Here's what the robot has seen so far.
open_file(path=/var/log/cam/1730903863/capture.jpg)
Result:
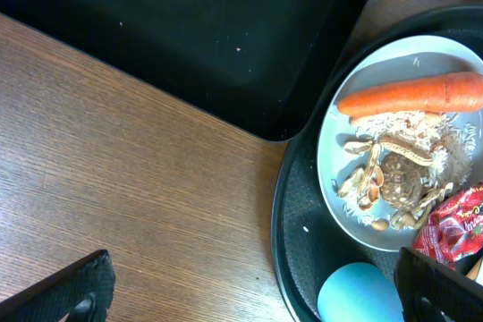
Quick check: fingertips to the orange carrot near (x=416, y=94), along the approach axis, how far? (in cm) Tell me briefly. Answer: 16.1cm more.
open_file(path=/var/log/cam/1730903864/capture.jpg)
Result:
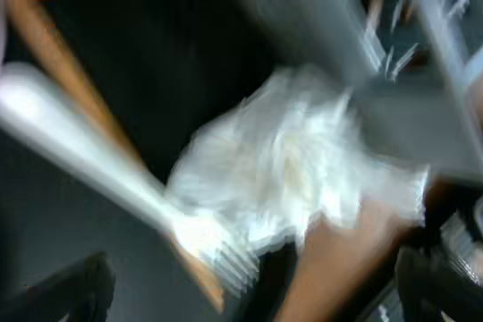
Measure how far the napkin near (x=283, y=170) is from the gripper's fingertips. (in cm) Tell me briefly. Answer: I estimate 6.4cm.
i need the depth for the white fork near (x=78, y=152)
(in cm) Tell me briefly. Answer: 15.1cm.
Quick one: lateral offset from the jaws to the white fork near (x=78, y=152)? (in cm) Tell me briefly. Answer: 9.3cm left to line up with the white fork near (x=78, y=152).
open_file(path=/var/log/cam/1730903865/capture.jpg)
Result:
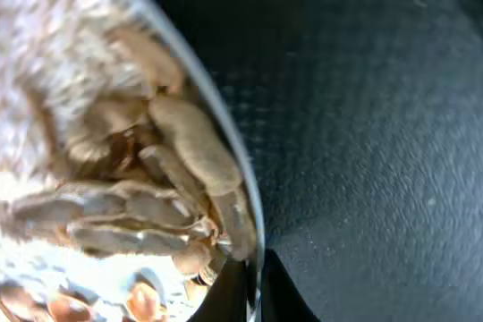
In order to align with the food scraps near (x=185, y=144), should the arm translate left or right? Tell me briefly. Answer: It's left for the food scraps near (x=185, y=144).
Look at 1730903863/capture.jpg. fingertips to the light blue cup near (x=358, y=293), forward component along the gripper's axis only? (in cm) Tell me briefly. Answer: Looks like 10.5cm.
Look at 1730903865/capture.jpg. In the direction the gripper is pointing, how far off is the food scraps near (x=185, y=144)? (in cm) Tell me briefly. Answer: Approx. 0.5cm.
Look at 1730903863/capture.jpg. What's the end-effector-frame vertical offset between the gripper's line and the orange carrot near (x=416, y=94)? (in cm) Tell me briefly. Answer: Nudge it 1.9cm up.
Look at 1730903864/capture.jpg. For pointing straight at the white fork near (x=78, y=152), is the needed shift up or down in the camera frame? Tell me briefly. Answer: Up.
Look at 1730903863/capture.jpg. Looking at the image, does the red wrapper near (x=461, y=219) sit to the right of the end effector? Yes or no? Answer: Yes
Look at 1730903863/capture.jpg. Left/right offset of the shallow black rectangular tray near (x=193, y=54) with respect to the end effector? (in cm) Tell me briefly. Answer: For the shallow black rectangular tray near (x=193, y=54): 4.6cm left.
